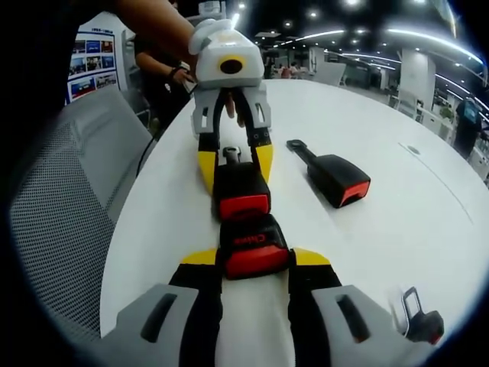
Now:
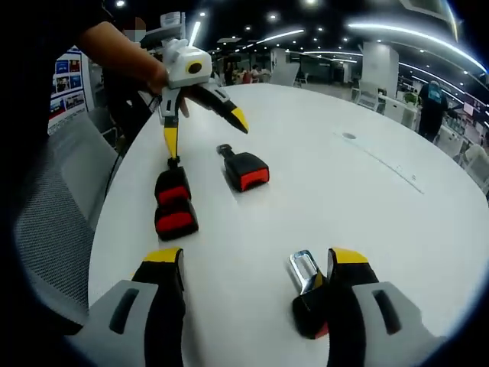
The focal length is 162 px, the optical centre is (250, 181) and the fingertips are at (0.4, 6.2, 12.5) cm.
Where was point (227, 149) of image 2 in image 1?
[301, 146]
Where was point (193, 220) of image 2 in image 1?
[287, 252]
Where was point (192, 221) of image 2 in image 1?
[287, 255]
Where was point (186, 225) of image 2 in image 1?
[283, 263]
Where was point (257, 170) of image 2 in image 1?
[360, 182]
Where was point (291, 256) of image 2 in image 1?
[403, 294]
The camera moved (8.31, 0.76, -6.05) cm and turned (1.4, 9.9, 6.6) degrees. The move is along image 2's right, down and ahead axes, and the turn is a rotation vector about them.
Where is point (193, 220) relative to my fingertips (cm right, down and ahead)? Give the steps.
Match in image 1: (287, 252)
Lens distortion: too large to triangulate
Depth by eye: about 17.5 cm
Right of the camera: about -6.5 cm
Down from the camera: about 4.6 cm
Offset = (right, down, depth) - fingertips = (-6.5, 4.6, 17.5) - (0.4, 6.2, 12.5) = (-6.9, -1.6, 5.0) cm
Would closing now pinch that exact spot? no
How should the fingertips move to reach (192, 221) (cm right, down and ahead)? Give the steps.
Match in image 1: (287, 255)
Lens distortion: too large to triangulate
Depth by eye: about 17.3 cm
Right of the camera: about -6.7 cm
Down from the camera: about 4.6 cm
Offset = (right, down, depth) - fingertips = (-6.7, 4.6, 17.3) - (0.4, 6.2, 12.5) = (-7.1, -1.6, 4.8) cm
Would closing now pinch that exact spot? no
